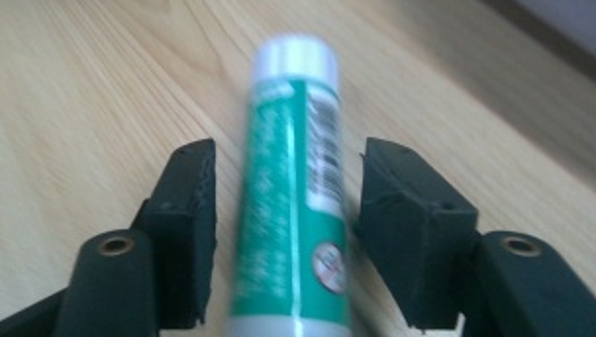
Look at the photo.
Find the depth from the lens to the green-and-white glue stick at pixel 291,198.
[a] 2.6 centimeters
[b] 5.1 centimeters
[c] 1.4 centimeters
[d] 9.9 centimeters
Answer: d
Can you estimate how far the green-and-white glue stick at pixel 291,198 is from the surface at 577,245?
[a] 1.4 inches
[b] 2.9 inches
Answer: b
